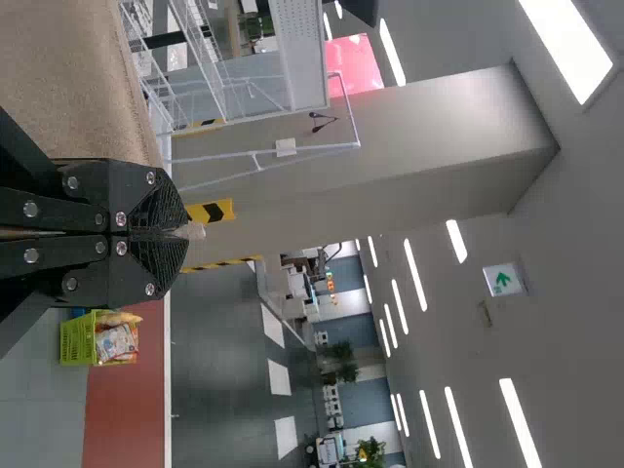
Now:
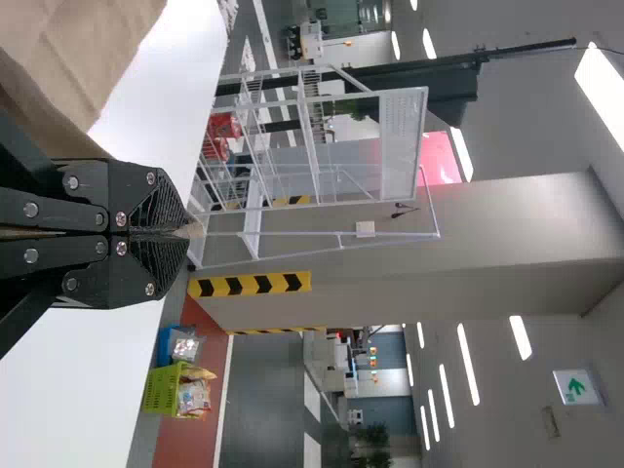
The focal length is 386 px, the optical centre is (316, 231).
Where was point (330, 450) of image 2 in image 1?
[298, 371]
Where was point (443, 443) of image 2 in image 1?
[400, 348]
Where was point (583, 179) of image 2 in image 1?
[504, 73]
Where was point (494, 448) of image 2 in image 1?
[442, 344]
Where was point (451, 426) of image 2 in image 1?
[406, 332]
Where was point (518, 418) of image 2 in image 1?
[459, 316]
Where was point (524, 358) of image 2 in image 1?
[461, 261]
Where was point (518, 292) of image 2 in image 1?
[445, 196]
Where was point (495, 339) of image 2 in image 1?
[437, 248]
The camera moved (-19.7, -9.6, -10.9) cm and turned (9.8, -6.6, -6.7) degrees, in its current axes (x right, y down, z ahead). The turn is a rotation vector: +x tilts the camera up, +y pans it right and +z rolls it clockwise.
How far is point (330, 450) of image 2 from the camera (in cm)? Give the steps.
Same point in image 1: (298, 371)
Lens distortion: small
Without the rotation = (298, 371) rotated by (-9.8, 6.6, 6.7) degrees = (321, 450)
Parallax in x = 321 - 330 = -9 px, too small to triangulate
Estimated depth ≈ 877.4 cm
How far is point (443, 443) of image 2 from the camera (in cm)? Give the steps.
Same point in image 1: (400, 348)
Lens distortion: small
Without the rotation = (400, 348) rotated by (-9.8, 6.6, 6.7) degrees = (436, 443)
Parallax in x = 436 - 443 = -7 px, too small to triangulate
Estimated depth ≈ 883.9 cm
